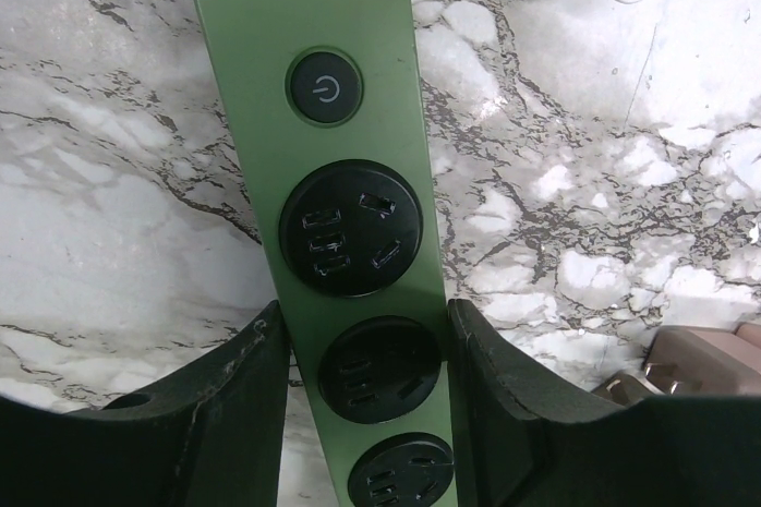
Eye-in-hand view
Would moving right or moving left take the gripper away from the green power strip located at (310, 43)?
right
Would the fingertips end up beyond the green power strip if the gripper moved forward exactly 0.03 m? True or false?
true
